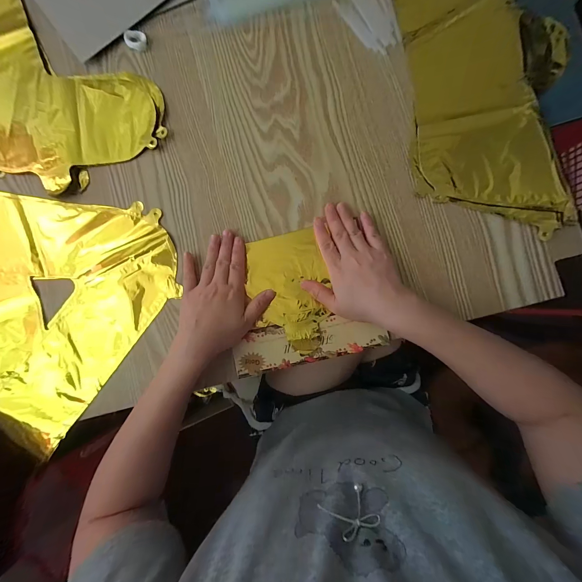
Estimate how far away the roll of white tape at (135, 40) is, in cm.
35.4
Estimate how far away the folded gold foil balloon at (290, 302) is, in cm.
33.4
